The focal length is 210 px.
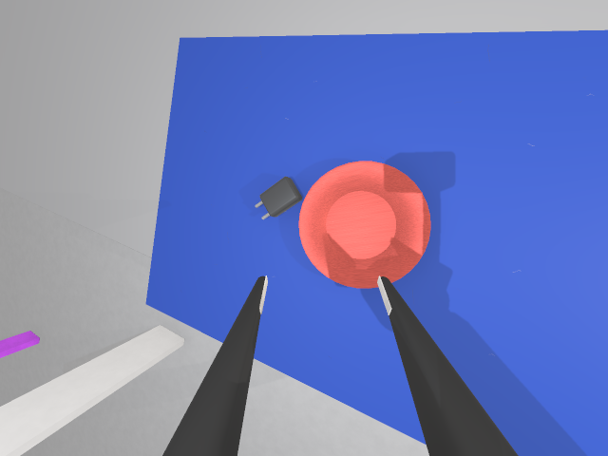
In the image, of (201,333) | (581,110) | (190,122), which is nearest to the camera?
(581,110)

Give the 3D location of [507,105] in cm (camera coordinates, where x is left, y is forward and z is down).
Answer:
(-20.0, 21.0, -12.0)

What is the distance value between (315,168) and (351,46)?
0.146 meters

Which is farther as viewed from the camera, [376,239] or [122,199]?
[122,199]

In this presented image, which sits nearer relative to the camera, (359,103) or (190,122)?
(359,103)

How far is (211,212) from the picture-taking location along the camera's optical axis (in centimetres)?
33.2

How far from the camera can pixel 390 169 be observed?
23.3 centimetres

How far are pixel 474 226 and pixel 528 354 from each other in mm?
139

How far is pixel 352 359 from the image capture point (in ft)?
0.903

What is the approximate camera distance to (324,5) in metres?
0.261

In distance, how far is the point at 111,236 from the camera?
0.412 m

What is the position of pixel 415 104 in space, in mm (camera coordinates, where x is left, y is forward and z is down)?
(-123, 235, -136)

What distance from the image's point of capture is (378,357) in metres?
0.265

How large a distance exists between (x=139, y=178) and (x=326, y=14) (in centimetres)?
38.1

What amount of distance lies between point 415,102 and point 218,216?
29.5 cm

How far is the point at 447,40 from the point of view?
0.730 ft

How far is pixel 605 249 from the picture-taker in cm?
19.4
